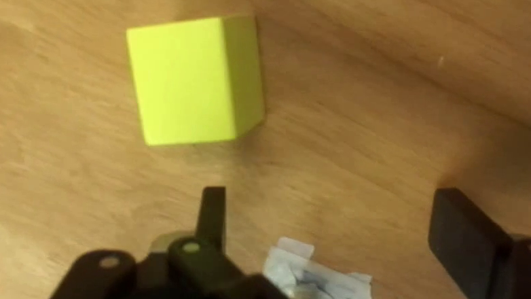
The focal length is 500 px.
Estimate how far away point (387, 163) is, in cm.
16.4
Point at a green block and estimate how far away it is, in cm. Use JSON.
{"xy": [194, 58], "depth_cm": 13.7}
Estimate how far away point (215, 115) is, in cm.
14.0
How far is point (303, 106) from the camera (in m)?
0.164
